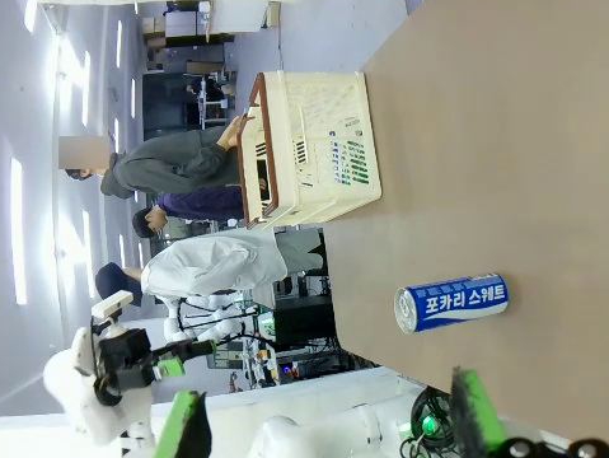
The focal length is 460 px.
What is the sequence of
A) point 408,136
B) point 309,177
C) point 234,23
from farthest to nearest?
point 234,23
point 309,177
point 408,136

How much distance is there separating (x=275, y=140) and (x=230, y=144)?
1.24 metres

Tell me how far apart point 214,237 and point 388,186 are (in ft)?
4.38

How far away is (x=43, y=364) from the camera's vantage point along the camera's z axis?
3.05m

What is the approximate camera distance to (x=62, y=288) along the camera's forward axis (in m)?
3.76

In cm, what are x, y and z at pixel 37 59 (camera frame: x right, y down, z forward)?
(-236.8, -153.1, 342.3)

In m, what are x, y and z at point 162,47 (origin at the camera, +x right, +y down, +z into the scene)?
(-1.949, -2.474, 5.765)

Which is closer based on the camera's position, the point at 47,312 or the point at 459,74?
the point at 459,74

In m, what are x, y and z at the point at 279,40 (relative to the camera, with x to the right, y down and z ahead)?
(-0.301, -2.089, 4.819)

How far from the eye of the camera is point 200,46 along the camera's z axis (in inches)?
231.73

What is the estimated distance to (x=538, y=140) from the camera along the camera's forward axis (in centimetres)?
43.3

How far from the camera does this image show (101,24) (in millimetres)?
4988

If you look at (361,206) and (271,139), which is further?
(361,206)

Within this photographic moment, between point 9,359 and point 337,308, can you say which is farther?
point 9,359

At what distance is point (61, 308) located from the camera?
144.60 inches

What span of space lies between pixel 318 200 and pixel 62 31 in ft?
14.36

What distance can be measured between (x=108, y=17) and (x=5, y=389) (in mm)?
4504

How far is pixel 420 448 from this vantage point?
0.89 m

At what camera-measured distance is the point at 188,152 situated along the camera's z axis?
6.477 ft

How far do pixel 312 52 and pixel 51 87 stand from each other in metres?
2.46

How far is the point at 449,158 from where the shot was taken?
0.60 m

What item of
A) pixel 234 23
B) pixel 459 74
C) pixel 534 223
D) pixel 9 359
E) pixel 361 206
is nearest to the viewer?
pixel 534 223

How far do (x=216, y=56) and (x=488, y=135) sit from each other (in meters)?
6.07
